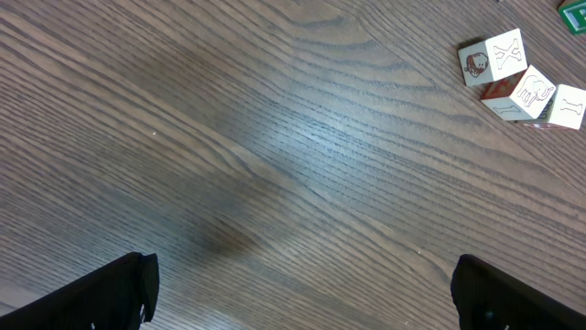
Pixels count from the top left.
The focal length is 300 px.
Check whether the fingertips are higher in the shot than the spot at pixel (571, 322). yes
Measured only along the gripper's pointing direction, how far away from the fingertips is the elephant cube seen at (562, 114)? 15.4 centimeters
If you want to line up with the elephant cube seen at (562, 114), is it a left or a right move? right
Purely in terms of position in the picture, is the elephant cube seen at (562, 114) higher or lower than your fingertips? higher
